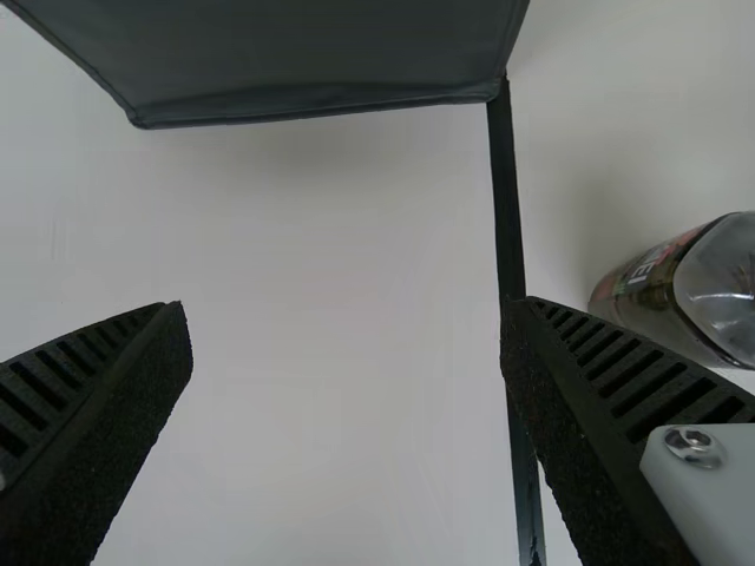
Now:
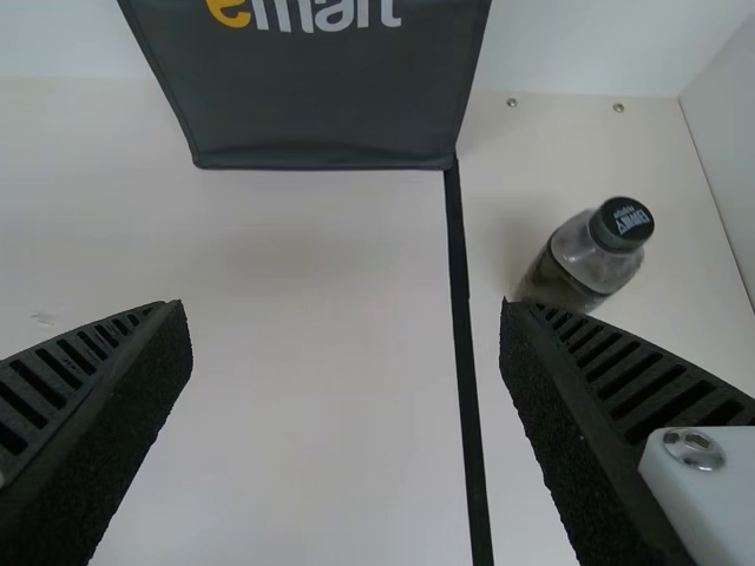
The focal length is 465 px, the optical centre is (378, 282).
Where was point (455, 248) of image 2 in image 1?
[505, 229]
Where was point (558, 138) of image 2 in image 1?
[668, 31]
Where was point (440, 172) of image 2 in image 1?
[482, 104]
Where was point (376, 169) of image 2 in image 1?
[388, 110]
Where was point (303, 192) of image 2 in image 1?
[286, 155]
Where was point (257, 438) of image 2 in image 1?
[252, 507]
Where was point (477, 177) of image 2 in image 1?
[538, 111]
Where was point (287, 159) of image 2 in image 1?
[257, 108]
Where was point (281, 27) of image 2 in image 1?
out of view
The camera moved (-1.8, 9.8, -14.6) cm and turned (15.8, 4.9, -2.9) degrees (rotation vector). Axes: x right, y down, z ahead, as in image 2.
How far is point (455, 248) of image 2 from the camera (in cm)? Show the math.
Same point in image 1: (505, 229)
Lens distortion: small
Without the rotation = (505, 229) rotated by (-15.8, -4.9, 2.9) degrees = (463, 363)
Shift in y = 363 − 248 = 115 px
Pixels from centre = 363 − 282 = 81 px
Depth = (focal length × move down − pixels from centre × move ahead) ÷ shift = (465 × 9.8 − 81 × (-14.6)) ÷ 115 = (4557 − (-1182.6)) ÷ 115 = 5739.6 ÷ 115 = 49.9 cm
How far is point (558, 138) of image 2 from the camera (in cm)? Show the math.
Same point in image 1: (668, 31)
Lens distortion: small
Without the rotation = (668, 31) rotated by (-15.8, -4.9, 2.9) degrees = (599, 197)
Shift in y = 197 − 138 = 59 px
Pixels from centre = 197 − 282 = -85 px
Depth = (focal length × move down − pixels from centre × move ahead) ÷ shift = (465 × 9.8 − (-85) × (-14.6)) ÷ 59 = (4557 − 1241) ÷ 59 = 3316 ÷ 59 = 56.2 cm
